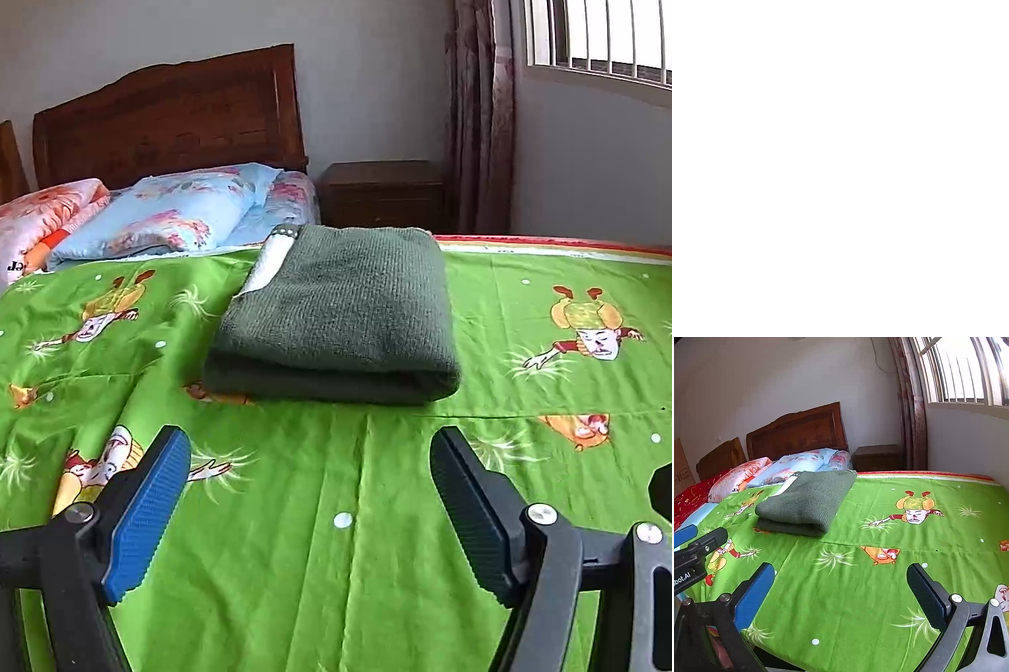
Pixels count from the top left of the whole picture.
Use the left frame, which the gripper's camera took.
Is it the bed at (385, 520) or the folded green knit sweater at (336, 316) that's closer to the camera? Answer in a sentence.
Measured from the camera, the closer of the bed at (385, 520) and the folded green knit sweater at (336, 316) is the bed.

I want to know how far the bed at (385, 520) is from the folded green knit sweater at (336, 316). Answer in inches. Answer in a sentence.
Between the bed at (385, 520) and the folded green knit sweater at (336, 316), the distance is 6.8 in.

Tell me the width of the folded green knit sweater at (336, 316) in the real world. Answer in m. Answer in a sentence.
The folded green knit sweater at (336, 316) is roughly 0.199 m across.

